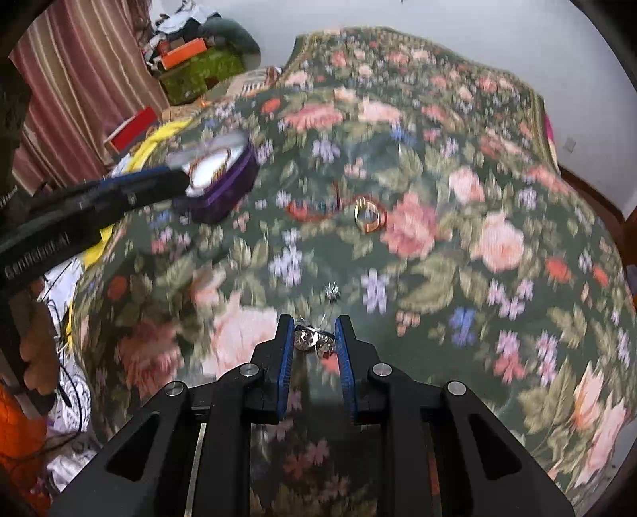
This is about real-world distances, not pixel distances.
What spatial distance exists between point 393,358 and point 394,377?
0.173 feet

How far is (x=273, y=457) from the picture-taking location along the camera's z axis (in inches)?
3.69

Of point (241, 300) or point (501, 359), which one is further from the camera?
point (241, 300)

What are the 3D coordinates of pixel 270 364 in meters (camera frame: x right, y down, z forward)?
(-0.015, 0.038, 0.085)

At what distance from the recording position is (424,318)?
0.128 m

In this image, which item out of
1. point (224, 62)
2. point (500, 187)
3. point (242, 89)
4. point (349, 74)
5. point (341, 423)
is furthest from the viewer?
point (224, 62)

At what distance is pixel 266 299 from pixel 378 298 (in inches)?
2.82

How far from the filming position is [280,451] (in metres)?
0.096

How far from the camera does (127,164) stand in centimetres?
61.0

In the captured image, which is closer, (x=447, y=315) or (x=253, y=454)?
(x=253, y=454)

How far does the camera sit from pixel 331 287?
0.159 m

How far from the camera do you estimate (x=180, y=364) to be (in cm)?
13.4

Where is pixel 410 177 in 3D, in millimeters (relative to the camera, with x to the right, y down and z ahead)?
(84, -72, 186)

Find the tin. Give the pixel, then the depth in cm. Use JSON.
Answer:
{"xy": [222, 186], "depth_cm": 18.7}

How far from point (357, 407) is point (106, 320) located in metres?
0.210

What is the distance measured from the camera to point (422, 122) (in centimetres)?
22.8

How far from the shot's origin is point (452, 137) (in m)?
0.186

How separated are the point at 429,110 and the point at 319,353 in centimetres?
37.3
